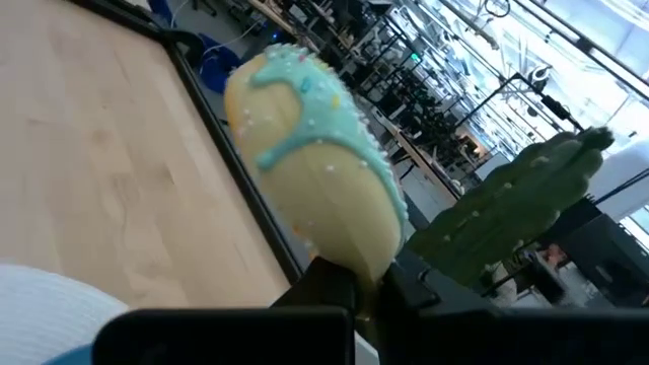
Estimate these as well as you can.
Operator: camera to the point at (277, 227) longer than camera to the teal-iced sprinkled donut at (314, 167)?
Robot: yes
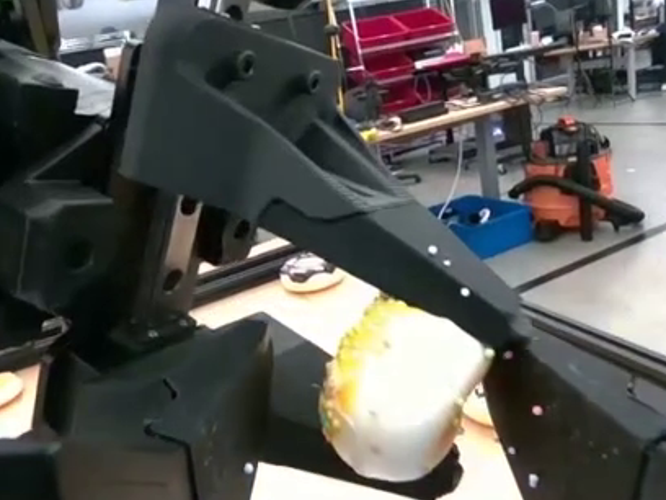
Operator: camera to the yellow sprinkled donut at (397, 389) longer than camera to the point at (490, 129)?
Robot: no
